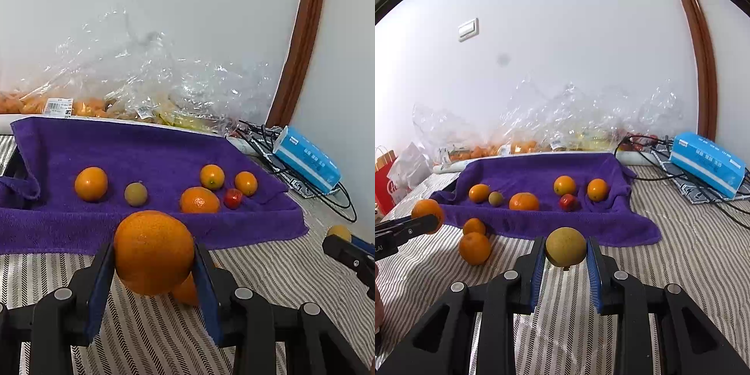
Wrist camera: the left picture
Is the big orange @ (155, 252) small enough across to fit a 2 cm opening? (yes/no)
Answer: No
